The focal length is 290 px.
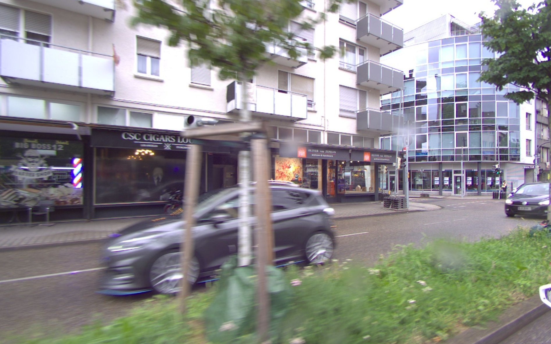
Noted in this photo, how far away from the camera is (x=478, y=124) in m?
29.7

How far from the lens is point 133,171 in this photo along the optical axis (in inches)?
455

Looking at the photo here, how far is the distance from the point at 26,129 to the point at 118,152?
2.81 meters

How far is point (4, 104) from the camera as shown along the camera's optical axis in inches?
374

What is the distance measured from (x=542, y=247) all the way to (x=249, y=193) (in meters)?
5.80

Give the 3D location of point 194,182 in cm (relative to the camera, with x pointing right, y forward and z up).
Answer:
(-68, 240, -8)

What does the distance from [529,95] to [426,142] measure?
91.1ft

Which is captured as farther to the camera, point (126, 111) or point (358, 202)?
point (358, 202)

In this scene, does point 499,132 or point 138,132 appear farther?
point 499,132

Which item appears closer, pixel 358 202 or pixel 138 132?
pixel 138 132

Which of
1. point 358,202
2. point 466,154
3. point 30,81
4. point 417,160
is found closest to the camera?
point 30,81

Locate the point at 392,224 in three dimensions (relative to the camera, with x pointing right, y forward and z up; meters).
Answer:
(3.99, 9.70, -1.74)

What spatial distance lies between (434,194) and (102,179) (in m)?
28.6

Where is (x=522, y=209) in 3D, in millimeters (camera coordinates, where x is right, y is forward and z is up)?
(10466, 12060, -1524)

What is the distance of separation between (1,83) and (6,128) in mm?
1377

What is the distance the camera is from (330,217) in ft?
17.1

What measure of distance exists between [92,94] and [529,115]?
147 ft

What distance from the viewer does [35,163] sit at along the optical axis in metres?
9.90

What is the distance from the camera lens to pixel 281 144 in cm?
1267

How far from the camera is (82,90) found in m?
10.5

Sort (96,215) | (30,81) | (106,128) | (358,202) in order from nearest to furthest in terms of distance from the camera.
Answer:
1. (106,128)
2. (30,81)
3. (96,215)
4. (358,202)

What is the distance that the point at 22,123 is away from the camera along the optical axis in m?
8.50

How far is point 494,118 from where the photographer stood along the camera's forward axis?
3017 cm
